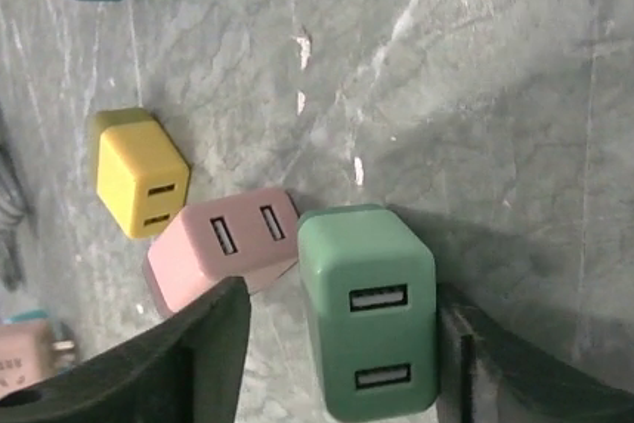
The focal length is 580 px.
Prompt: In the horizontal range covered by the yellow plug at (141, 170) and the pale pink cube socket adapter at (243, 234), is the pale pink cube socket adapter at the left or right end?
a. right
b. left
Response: a. right

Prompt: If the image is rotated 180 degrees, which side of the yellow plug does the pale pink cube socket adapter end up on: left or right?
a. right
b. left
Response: b. left

